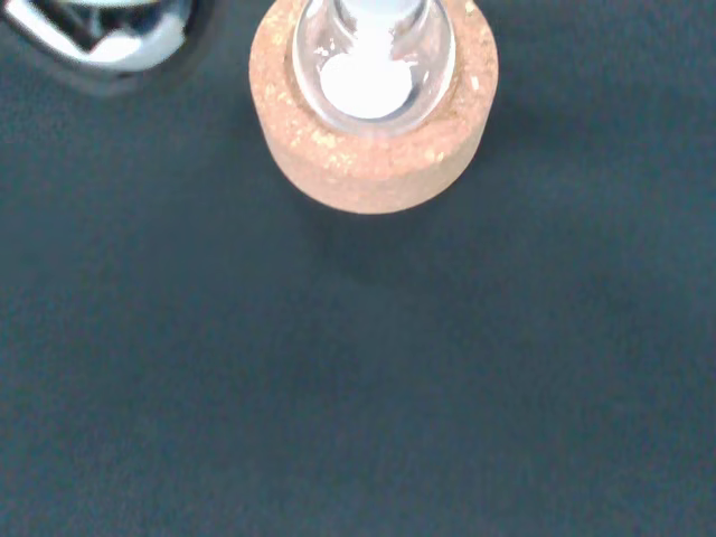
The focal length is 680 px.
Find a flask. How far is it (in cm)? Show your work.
Position in the image: (369, 79)
Endpoints: (293, 68), (453, 68)
Apparent size = 453 - 293 = 160 px
True size ≈ 4.9 cm
Depth = focal length · true size / apparent size = 680 · 4.9 / 160 = 20.8 cm
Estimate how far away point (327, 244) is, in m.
0.229
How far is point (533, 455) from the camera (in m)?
0.208
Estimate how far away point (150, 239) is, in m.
0.230
